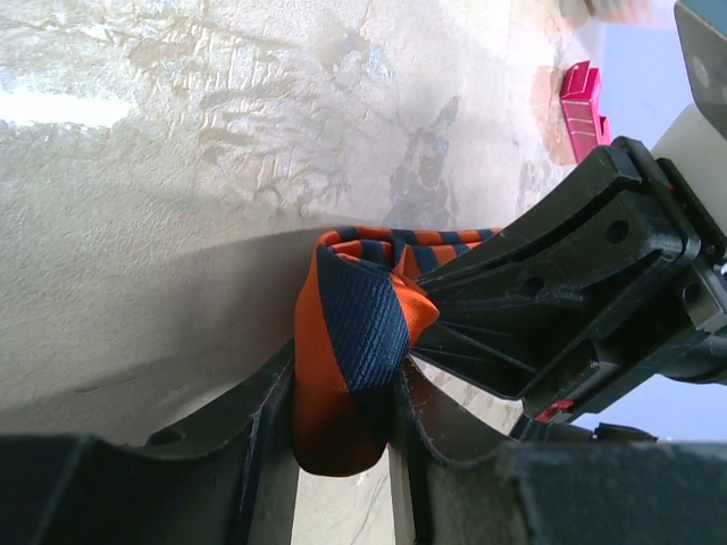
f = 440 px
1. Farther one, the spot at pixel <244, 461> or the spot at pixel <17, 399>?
The spot at pixel <17, 399> lies farther out.
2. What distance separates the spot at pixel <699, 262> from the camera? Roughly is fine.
The spot at pixel <699, 262> sits about 13 centimeters away.
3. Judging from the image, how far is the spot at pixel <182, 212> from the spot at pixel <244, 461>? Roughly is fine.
About 8 centimeters.
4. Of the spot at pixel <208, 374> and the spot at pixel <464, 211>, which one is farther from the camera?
Looks like the spot at pixel <464, 211>.
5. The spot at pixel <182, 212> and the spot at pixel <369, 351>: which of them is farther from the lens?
The spot at pixel <182, 212> sits farther back.
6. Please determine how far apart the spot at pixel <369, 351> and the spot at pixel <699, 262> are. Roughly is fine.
It's about 11 centimeters.
